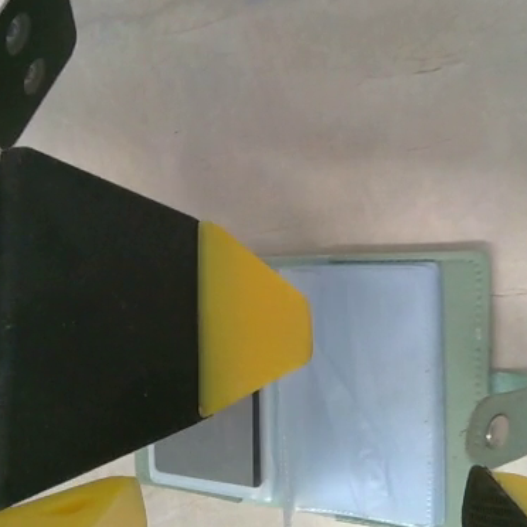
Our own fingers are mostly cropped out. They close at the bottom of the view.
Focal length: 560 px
lateral delta fingertips to the dark grey card near [214, 444]
Tell me briefly. -> Estimate: 3.7 centimetres left.
Give the distance from the end effector fingertips to the card holder near [377, 378]. Tell me briefly. -> The fingertips are 12.3 centimetres from the card holder near [377, 378].
If the hand keeps moving straight where it points, how far until the fingertips are level with the dark grey card near [214, 444]? Tell me briefly. -> 11.4 centimetres.
